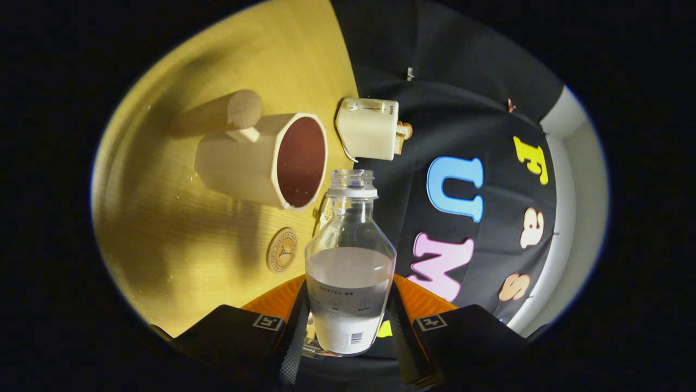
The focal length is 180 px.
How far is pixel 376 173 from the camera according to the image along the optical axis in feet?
2.520

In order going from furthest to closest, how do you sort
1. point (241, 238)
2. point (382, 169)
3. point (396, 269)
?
point (382, 169), point (396, 269), point (241, 238)

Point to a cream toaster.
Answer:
(368,128)

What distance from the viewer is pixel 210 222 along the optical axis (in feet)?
0.456

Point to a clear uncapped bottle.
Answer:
[350, 261]

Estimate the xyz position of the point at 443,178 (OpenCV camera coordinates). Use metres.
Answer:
(0.407, -0.124, 0.722)

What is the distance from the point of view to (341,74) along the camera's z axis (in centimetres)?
41.7

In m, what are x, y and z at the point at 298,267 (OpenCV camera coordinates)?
(-0.104, 0.141, 0.309)

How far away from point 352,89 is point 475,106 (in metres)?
0.839

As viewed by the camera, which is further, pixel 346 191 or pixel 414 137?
pixel 414 137

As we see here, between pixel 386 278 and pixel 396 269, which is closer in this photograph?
pixel 386 278

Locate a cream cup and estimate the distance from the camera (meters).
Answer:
(272, 160), 0.089 meters

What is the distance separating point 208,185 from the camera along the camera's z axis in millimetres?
126

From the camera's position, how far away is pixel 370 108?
39.7 cm

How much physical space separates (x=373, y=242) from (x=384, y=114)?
1.334 ft

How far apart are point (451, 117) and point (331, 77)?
2.472 ft

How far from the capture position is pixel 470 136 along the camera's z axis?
2.428 feet

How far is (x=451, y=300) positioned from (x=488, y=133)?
3.400 feet

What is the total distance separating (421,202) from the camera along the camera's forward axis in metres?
0.717

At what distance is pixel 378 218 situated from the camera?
2.395 ft

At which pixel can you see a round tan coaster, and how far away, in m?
[281,250], 0.253 m

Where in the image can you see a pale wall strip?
(576, 179)

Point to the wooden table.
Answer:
(163, 228)
